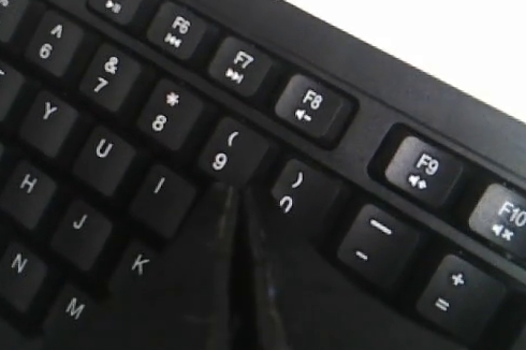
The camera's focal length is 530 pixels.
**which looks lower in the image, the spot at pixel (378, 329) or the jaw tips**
The spot at pixel (378, 329).

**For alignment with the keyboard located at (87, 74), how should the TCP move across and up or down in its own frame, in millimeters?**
Left by 40 millimeters; up by 32 millimeters.

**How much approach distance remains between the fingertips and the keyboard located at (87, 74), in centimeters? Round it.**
3 centimeters.

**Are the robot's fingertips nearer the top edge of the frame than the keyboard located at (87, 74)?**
No.

